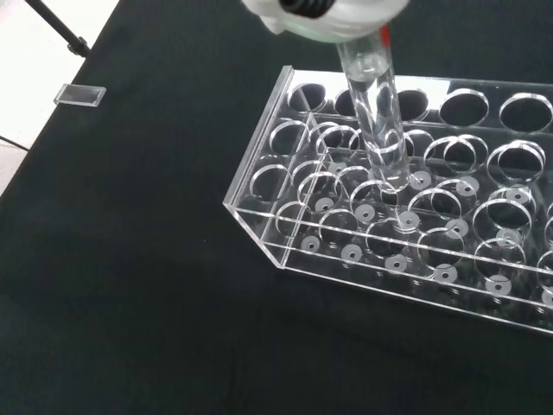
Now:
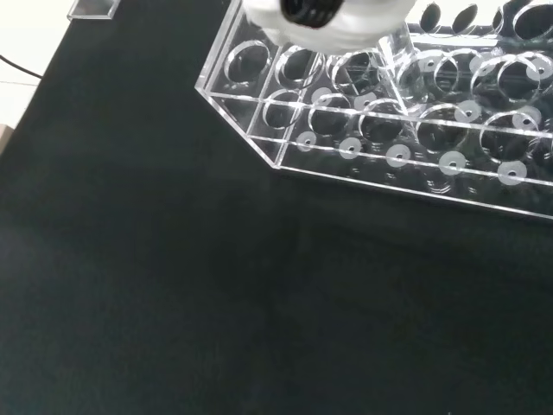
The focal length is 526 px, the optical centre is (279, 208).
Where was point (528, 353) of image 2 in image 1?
out of view
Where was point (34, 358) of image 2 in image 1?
out of view
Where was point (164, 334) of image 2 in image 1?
out of view
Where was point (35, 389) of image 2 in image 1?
out of view
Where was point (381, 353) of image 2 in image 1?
out of view
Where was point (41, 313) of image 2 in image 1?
[9, 394]
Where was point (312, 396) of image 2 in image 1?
out of view
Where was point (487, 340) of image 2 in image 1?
out of view
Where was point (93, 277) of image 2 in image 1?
[63, 360]
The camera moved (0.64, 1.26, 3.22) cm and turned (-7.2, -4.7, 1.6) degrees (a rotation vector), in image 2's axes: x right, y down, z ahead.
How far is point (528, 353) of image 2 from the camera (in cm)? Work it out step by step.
Match in image 1: out of view, so can't triangulate
Depth: about 19.7 cm
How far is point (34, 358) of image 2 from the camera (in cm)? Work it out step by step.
Match in image 1: out of view, so can't triangulate
Depth: about 29.4 cm
